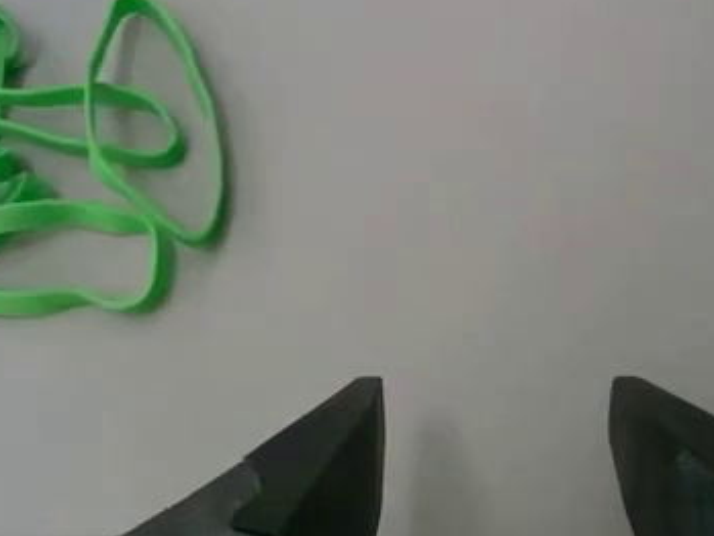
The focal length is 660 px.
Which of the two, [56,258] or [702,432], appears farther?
[56,258]

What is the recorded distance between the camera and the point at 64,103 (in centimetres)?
17.8

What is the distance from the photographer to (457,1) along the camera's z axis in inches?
7.07

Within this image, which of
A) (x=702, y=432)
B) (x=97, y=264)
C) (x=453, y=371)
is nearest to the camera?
(x=702, y=432)

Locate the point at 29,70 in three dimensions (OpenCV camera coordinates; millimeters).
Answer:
(-84, -51, 185)

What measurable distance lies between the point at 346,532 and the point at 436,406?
0.193ft

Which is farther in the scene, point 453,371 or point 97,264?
point 97,264

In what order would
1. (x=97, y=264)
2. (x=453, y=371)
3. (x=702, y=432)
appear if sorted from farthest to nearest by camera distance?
(x=97, y=264)
(x=453, y=371)
(x=702, y=432)

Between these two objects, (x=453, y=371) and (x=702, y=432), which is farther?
(x=453, y=371)

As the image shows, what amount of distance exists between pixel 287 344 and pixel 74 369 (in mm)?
46

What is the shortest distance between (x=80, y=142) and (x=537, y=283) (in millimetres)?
113

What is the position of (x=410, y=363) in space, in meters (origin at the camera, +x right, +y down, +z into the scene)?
(0.012, 0.020, 0.140)

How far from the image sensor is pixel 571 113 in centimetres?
16.1

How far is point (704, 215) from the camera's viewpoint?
0.476 ft

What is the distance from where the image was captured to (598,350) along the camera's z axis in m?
0.135

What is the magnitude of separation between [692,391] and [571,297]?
1.25 inches

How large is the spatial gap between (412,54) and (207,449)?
0.109 meters

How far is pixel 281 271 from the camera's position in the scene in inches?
6.01

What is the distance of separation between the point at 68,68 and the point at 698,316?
16.8 cm

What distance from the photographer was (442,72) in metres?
0.170

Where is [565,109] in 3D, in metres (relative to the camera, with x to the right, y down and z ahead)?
(0.052, -0.039, 0.161)

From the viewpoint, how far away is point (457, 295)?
0.475 ft

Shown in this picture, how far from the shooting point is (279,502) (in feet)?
0.217
